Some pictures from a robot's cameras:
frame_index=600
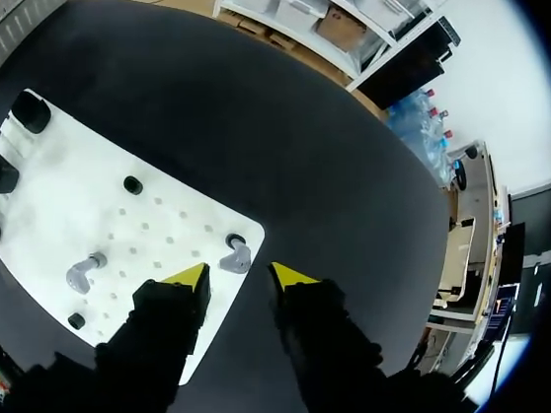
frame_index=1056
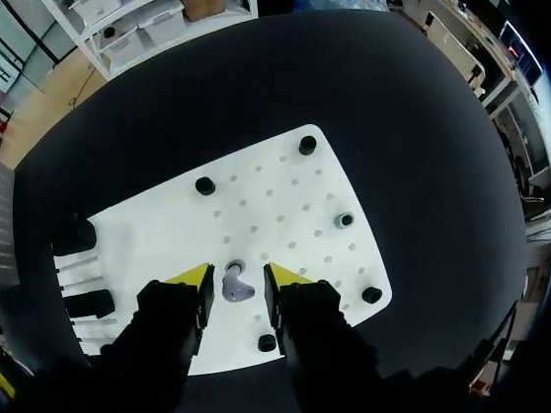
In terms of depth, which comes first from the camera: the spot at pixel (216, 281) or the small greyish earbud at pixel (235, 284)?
the small greyish earbud at pixel (235, 284)

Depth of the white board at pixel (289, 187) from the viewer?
~0.147 meters

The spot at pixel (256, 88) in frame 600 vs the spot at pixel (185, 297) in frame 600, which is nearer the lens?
the spot at pixel (185, 297) in frame 600

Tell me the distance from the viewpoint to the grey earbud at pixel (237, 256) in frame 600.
~0.111 meters

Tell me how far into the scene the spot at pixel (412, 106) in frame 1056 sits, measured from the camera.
~0.175 meters

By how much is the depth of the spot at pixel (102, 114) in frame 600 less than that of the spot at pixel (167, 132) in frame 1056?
0.045 meters

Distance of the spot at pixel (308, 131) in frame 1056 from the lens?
~0.156 meters

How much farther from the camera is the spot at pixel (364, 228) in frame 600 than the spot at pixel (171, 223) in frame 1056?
0.061 meters

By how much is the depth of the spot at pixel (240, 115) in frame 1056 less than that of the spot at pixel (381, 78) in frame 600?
1.015 meters

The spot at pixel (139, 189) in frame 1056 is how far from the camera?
~0.149 meters

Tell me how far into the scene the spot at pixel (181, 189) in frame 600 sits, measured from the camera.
~0.133 meters

